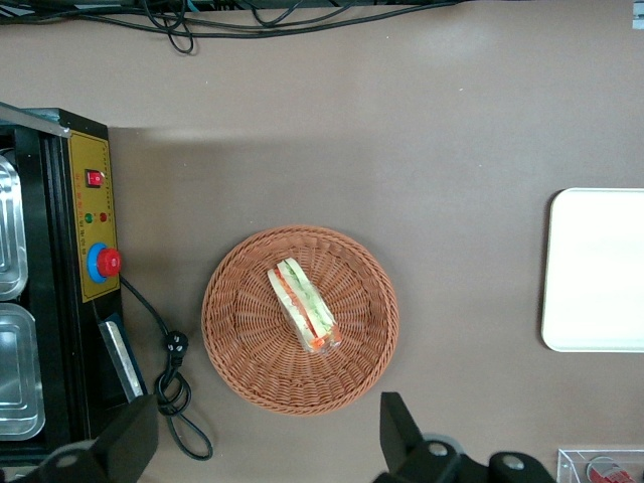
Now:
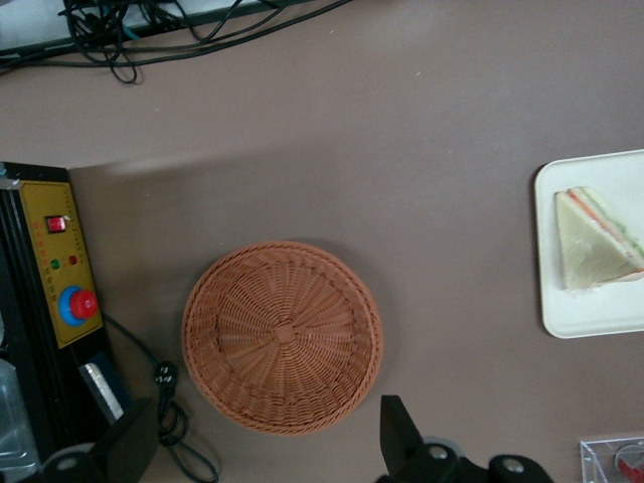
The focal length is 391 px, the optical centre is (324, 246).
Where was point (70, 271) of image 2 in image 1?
[100, 227]
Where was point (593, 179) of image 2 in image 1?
[602, 209]
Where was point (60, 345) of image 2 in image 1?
[84, 299]
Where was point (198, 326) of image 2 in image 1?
[219, 299]
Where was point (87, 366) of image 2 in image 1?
[107, 324]
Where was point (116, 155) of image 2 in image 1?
[159, 121]
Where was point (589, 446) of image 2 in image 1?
[566, 454]
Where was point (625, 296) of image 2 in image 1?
[616, 319]
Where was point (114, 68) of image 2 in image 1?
[171, 36]
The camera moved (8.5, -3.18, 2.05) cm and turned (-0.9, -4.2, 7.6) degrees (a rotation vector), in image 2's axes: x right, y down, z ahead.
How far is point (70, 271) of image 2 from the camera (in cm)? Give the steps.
In image 1: (100, 227)
Lens distortion: small
With the camera's turn undone = (100, 227) rotated by (0.9, 4.2, -7.6) degrees = (136, 249)
Parallax in x = 136 − 70 = 66 px
Pixels from centre = 136 − 324 = -188 px
Depth = (focal length × move right − pixels from centre × move ahead) / parallax = (391 × 8.5 − (-188) × 2.05) / 66 = (3323.5 − (-385.4)) / 66 = 3708.9 / 66 = 56.2 cm
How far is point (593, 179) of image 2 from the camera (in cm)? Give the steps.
In image 1: (602, 209)
Lens distortion: small
With the camera's turn undone = (602, 209) rotated by (0.9, 4.2, -7.6) degrees = (640, 160)
Parallax in x = 640 − 593 = 47 px
Pixels from centre = 640 − 324 = 316 px
Depth = (focal length × move right − pixels from centre × move ahead) / parallax = (391 × 8.5 − 316 × 2.05) / 47 = (3323.5 − 647.8) / 47 = 2675.7 / 47 = 56.9 cm
